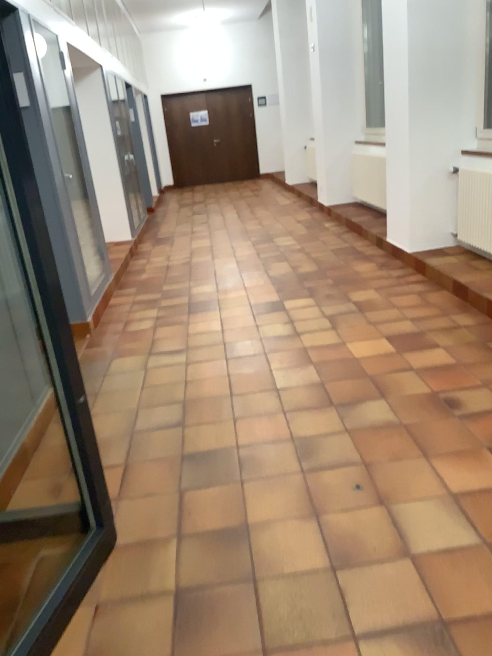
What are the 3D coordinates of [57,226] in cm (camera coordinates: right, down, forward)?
(-130, -70, 382)

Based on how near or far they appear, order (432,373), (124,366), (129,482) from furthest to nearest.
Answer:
(124,366), (432,373), (129,482)

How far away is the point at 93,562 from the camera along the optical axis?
5.95 ft

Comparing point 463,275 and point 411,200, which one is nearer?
point 463,275

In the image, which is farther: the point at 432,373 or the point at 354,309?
the point at 354,309

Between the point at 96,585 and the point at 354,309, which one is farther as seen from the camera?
the point at 354,309

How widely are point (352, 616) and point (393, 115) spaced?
433 cm

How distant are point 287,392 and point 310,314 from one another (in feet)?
3.80

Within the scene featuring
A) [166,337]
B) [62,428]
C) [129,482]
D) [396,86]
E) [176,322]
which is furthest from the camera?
[396,86]

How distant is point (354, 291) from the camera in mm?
4322

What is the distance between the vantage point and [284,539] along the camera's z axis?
74.5 inches

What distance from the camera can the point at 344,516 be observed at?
1.95 meters

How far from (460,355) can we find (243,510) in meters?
1.68

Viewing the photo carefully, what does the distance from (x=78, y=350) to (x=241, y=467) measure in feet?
6.26

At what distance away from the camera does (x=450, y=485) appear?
2057 millimetres

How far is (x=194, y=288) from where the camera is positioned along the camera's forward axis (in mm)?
4804

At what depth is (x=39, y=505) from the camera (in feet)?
7.22

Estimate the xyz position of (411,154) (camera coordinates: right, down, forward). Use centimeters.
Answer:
(138, -144, 460)

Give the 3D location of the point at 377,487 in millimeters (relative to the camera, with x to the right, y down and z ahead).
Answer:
(493, 597, 2081)

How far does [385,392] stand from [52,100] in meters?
3.00

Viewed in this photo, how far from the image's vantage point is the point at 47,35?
3.80 metres

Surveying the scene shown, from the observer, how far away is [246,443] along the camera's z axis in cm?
248

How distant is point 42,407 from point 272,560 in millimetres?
1450
